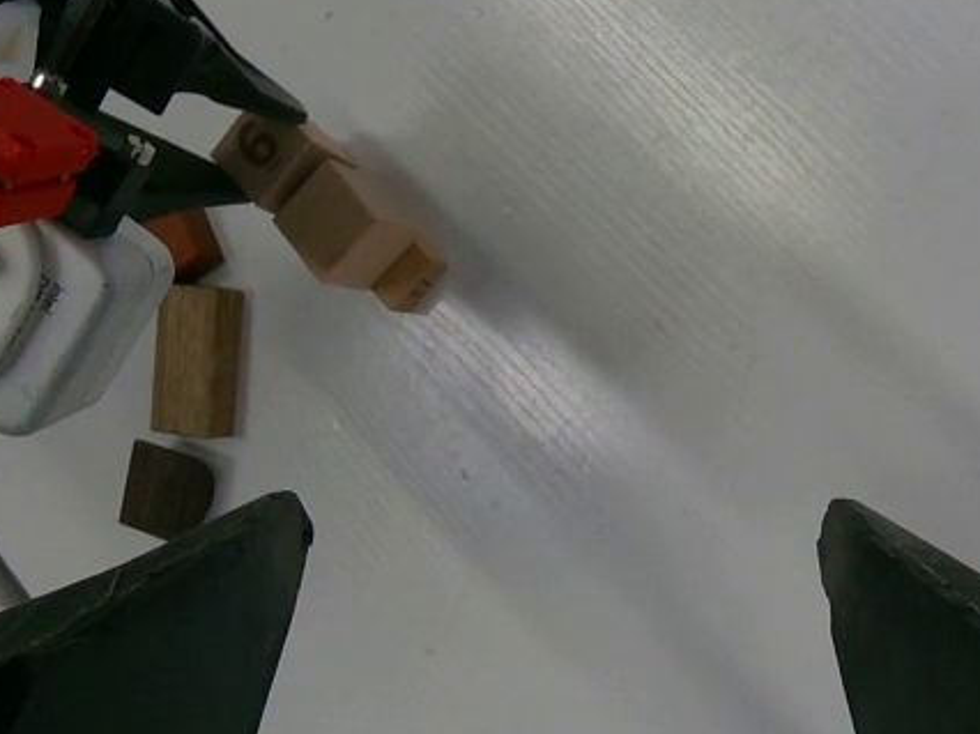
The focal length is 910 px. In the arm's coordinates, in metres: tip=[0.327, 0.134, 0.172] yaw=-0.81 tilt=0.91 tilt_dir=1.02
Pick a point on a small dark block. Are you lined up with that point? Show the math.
Small dark block: at (171, 484)
Where the gripper would land, going straight down: (730, 458)
Gap right in the picture ≈ -0.218 m
Gap up in the picture ≈ -0.014 m
Picture right, in the arm's axes = (cos(yaw), sin(yaw)) = (cos(-0.81), sin(-0.81)) = (0.689, -0.724)
Picture up, in the arm's axes = (-sin(yaw), cos(yaw)) = (0.724, 0.689)
Move = gap right * picture right + gap up * picture up = -0.218 * (0.689, -0.724) + (-0.014) * (0.724, 0.689) = (-0.160, 0.148) m
New position = tip + move = (0.327, 0.134) + (-0.160, 0.148) = (0.167, 0.282) m
Length of the move = sqrt((-0.160)^2 + 0.148^2) = 0.218 m
Lined up (within 0.02 m)? 0.218 >= 0.02, so no
